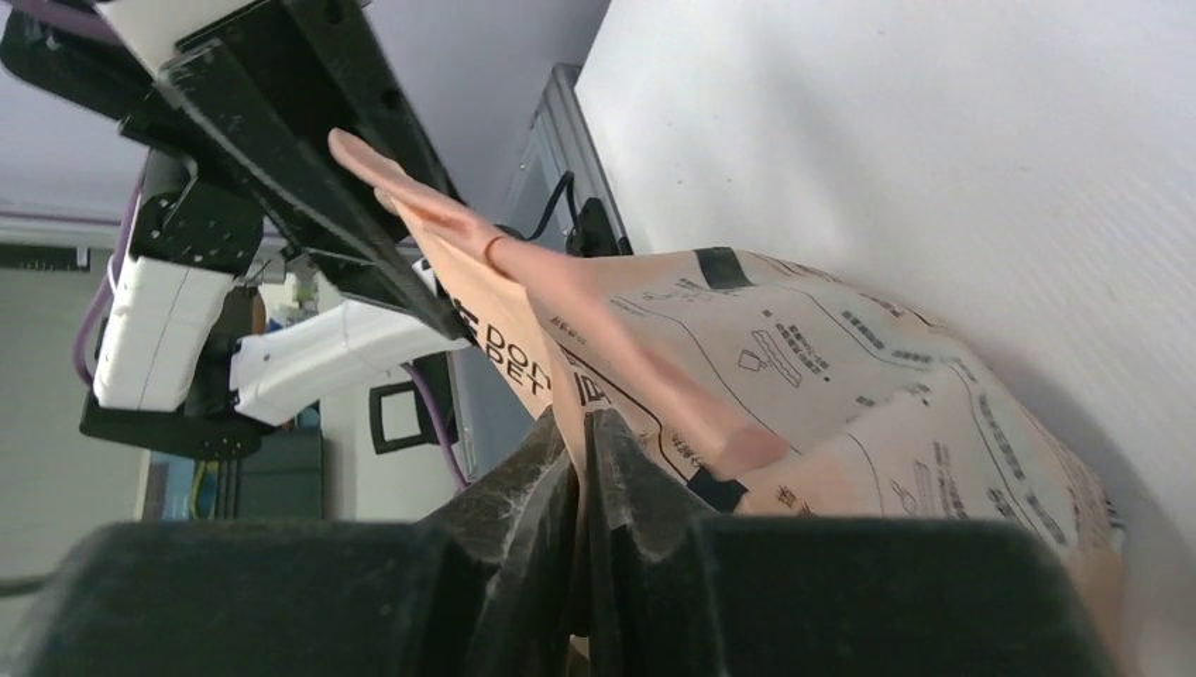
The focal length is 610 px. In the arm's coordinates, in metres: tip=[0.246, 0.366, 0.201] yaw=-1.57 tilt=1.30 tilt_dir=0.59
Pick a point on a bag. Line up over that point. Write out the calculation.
Bag: pixel (811, 402)
Spot straight below the gripper: (858, 403)
Offset right in the picture ≈ -0.010 m
Offset up in the picture ≈ 0.000 m
Picture right, in the arm's axes = (cos(yaw), sin(yaw)) = (cos(-1.57), sin(-1.57)) = (0.001, -1.000)
Picture up, in the arm's axes = (-sin(yaw), cos(yaw)) = (1.000, 0.001)
Move = offset right · picture right + offset up · picture up = -0.010 · (0.001, -1.000) + 0.000 · (1.000, 0.001) = (0.000, 0.010) m
Target = tip + move = (0.246, 0.366) + (0.000, 0.010) = (0.246, 0.376) m
Length of the move = √(0.000² + 0.010²) = 0.010 m
Lined up already (within 0.02 m)? 0.010 < 0.02, so yes
